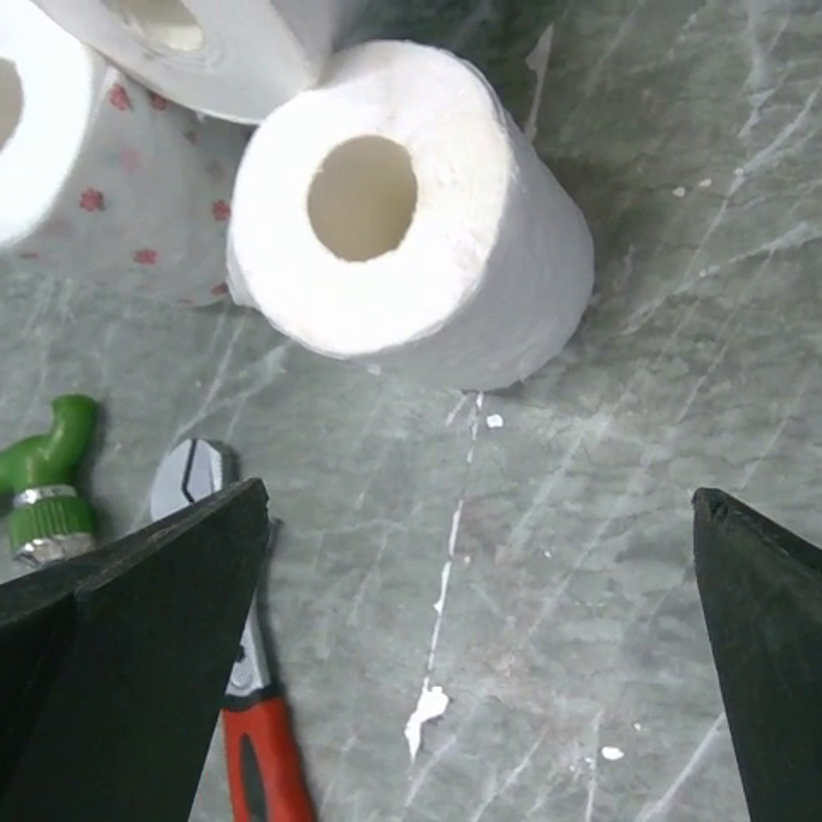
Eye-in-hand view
Nudging the plain roll at (230, 55) sideways with fingers on its left side in the camera's view: toward the gripper or away from the gripper?
A) away from the gripper
B) toward the gripper
B

If a scanner moves across this frame right to left, which of the plain roll at (230, 55) or the white roll at (411, 235) gets scanned earlier?
A) the plain roll
B) the white roll
B

